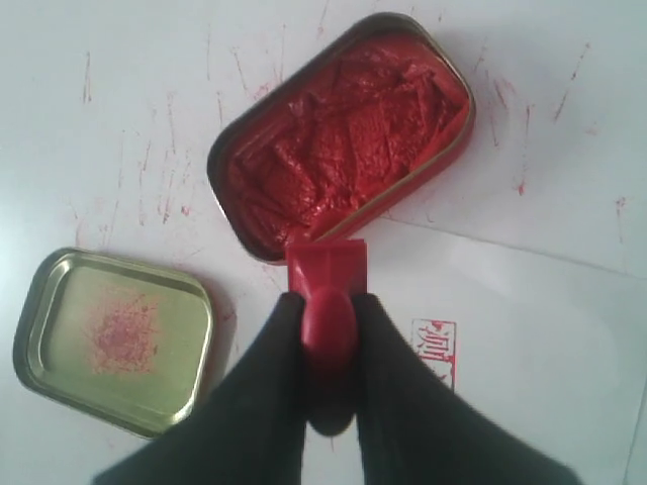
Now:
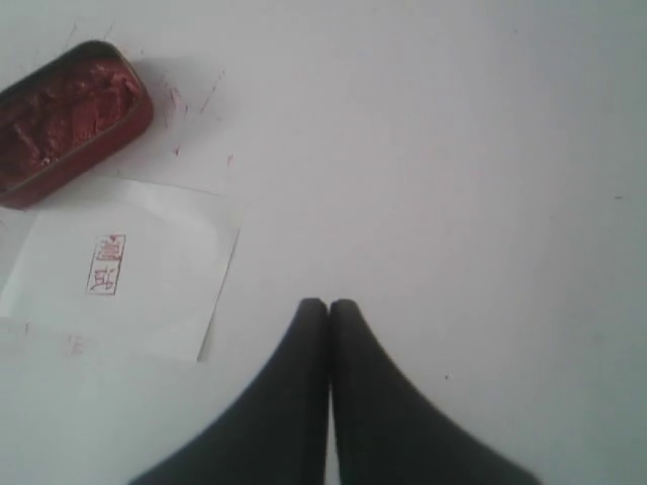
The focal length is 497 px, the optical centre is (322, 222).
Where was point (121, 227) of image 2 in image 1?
[448, 310]
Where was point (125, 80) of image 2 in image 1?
[433, 74]
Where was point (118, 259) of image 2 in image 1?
[450, 360]
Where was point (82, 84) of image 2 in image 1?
[362, 81]
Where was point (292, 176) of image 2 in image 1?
out of view
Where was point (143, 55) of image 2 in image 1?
[441, 22]
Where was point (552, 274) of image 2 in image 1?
out of view
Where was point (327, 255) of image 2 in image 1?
out of view
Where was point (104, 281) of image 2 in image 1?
hidden
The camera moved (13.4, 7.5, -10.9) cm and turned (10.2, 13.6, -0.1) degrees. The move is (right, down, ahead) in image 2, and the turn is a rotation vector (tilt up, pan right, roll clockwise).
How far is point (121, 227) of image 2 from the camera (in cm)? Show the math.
In image 1: (448, 310)
Lens distortion: small
Corrected for the turn = (448, 310) rotated by (-10.2, -13.6, 0.1) degrees = (330, 401)
Shift in x = 330 - 121 = 209 px
Pixels from centre = 330 - 322 = 8 px
Depth = (focal length · move right - pixels from centre · move ahead) / shift = (497 · 13.4 - 8 · (-10.9)) / 209 = (6659.8 - (-87.2)) / 209 = 6747 / 209 = 32.3 cm
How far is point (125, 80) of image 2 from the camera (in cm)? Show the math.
In image 1: (433, 74)
Lens distortion: small
Corrected for the turn = (433, 74) rotated by (-10.2, -13.6, 0.1) degrees = (311, 169)
Shift in x = 311 - 125 = 186 px
Pixels from centre = 311 - 322 = -11 px
Depth = (focal length · move right - pixels from centre · move ahead) / shift = (497 · 13.4 - (-11) · (-10.9)) / 186 = (6659.8 - 119.9) / 186 = 6539.9 / 186 = 35.2 cm
